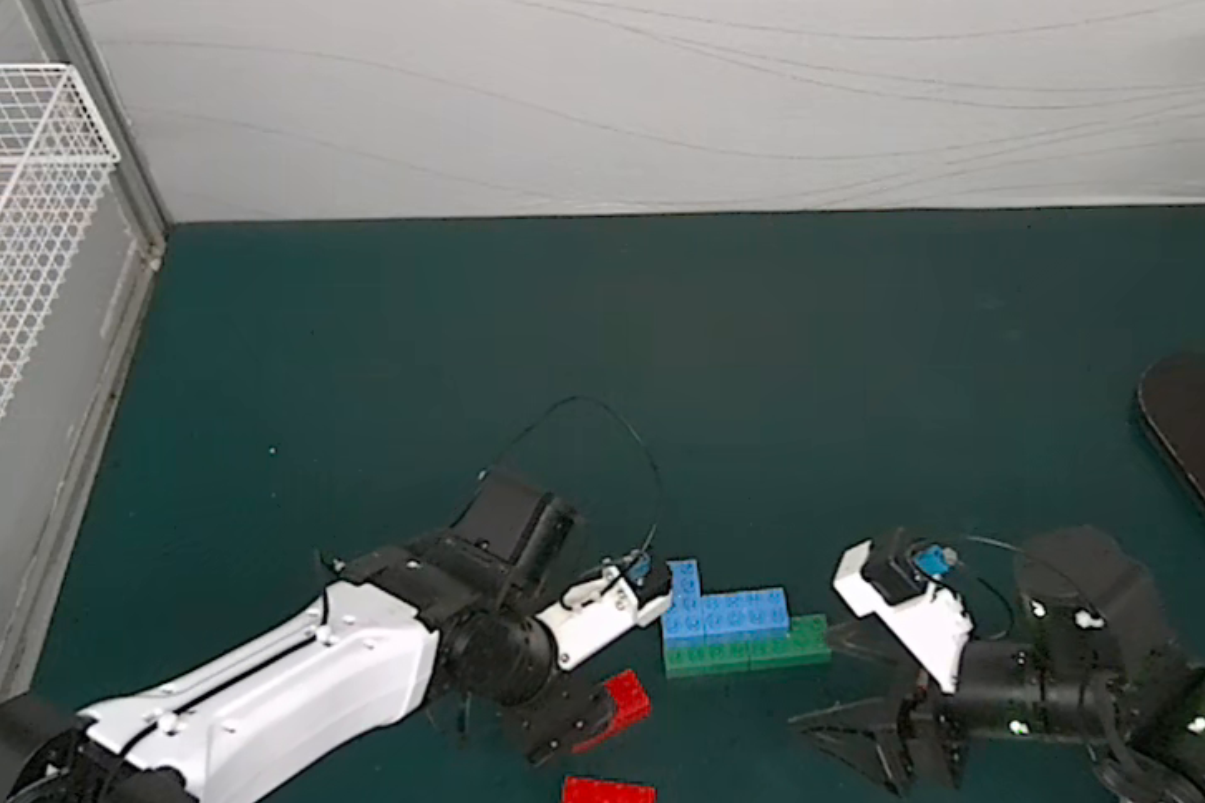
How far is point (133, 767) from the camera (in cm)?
46.1
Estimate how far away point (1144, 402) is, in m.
1.083
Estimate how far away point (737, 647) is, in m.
0.935
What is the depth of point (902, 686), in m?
0.700
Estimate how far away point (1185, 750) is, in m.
0.609
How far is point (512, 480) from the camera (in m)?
0.723
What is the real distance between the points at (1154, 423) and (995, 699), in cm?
46.0
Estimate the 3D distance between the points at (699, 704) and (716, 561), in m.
0.108
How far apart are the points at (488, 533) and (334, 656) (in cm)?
16.0
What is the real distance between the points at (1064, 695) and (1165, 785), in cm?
7.7
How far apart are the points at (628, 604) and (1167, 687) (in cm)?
33.4
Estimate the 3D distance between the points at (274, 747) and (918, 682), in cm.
35.8
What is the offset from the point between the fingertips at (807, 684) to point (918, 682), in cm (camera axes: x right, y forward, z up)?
5.6, -7.6, 2.3
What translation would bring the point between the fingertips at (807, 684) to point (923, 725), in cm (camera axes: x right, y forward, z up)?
5.7, -8.9, 0.2
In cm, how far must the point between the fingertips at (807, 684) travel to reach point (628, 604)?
12.8
